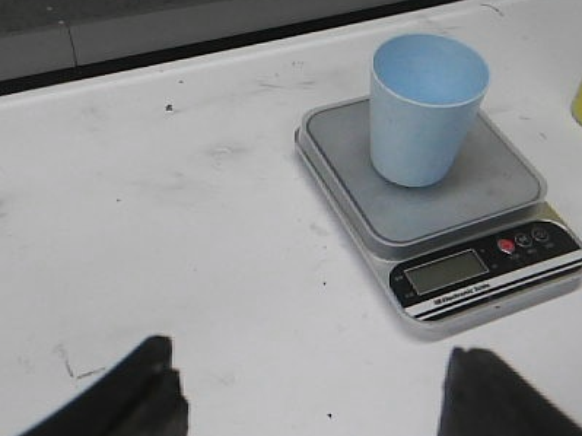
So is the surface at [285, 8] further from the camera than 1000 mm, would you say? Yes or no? No.
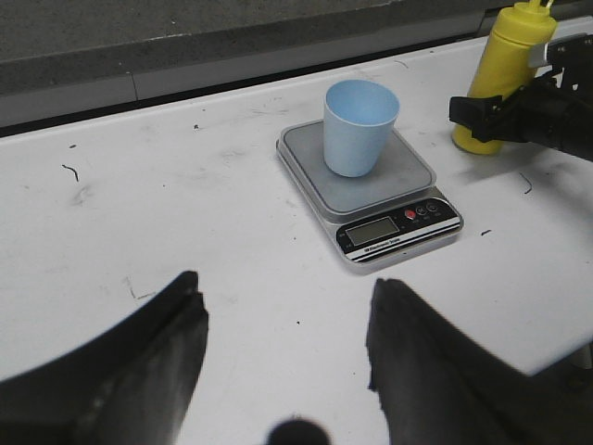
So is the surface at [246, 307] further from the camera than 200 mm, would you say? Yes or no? Yes.
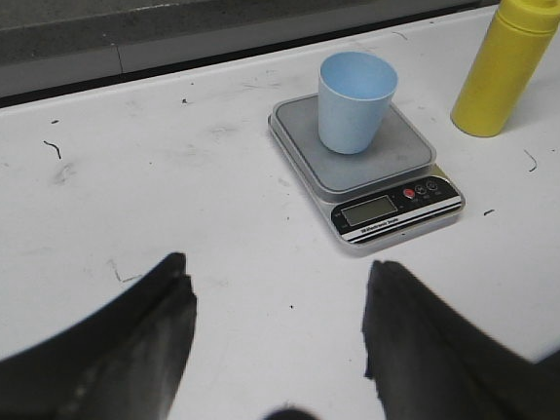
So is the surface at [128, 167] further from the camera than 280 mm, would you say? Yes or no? Yes.
